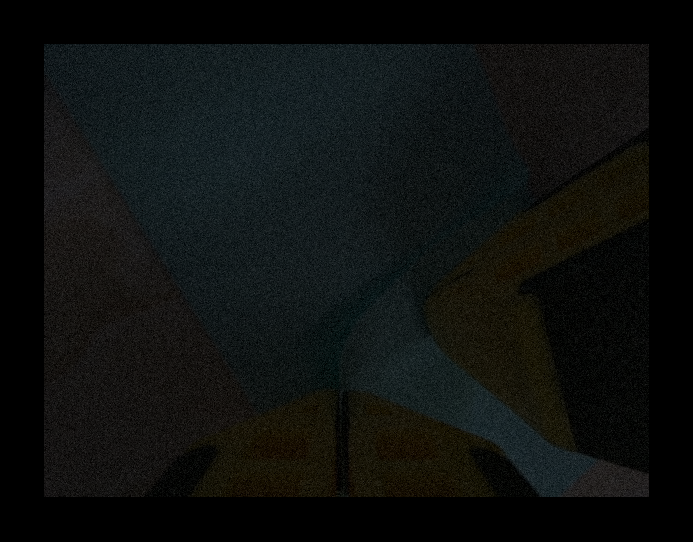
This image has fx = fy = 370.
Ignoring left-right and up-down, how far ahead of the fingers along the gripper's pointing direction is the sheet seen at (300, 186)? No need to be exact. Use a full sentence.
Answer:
The axial distance from the jaws to the sheet seen at (300, 186) is 2 centimetres.
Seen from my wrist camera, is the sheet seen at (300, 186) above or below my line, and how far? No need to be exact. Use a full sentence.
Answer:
Measured in the wrist cam image, the sheet seen at (300, 186)'s vertical distance from the end effector's aim line is 5 centimetres up.
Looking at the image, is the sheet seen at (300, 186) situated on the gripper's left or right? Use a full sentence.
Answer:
To reach the sheet seen at (300, 186), the hand has to go left.
